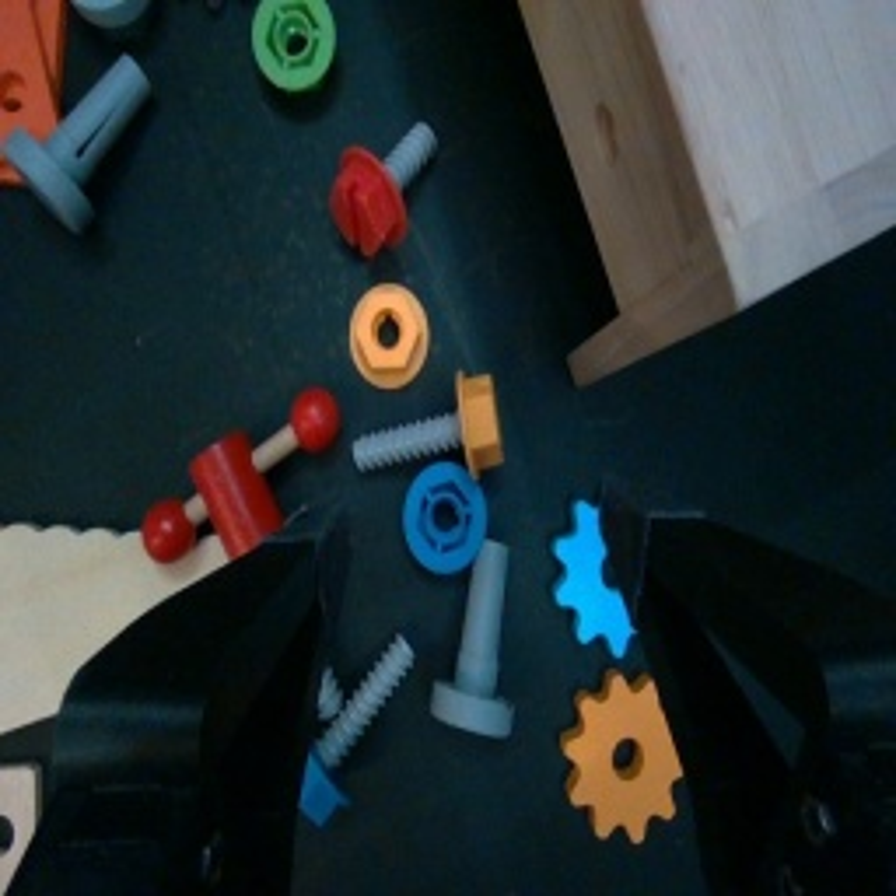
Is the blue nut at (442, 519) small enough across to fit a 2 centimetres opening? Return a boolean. False
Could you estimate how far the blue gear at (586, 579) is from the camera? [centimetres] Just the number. 23.3
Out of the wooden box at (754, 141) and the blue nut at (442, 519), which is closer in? wooden box
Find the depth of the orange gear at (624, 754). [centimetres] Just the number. 24.0
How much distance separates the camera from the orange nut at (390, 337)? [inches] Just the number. 9.5
